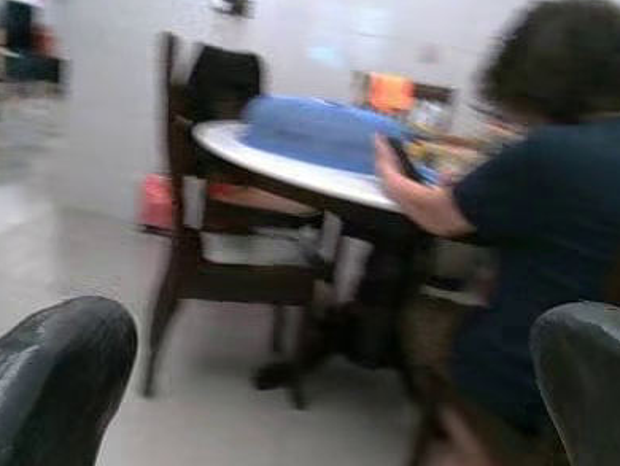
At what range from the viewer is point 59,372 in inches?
2.94

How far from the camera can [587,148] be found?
95.3 cm

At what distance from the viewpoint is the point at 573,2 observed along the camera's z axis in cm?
102.4

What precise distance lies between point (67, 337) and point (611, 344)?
0.071m

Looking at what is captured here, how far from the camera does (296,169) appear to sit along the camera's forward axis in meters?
1.419

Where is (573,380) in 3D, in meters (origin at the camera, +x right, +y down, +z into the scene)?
(0.039, 0.022, 0.095)

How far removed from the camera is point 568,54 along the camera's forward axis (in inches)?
39.42

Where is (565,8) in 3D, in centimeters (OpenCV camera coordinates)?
(39.1, -34.3, 101.9)

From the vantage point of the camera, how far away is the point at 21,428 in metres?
0.064

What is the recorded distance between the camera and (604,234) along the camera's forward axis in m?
0.946

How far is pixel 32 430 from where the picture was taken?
2.57 inches

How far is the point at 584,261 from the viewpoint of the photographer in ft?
3.171

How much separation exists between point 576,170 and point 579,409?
932mm

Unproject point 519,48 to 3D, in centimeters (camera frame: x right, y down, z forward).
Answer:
(33.1, -29.2, 105.0)
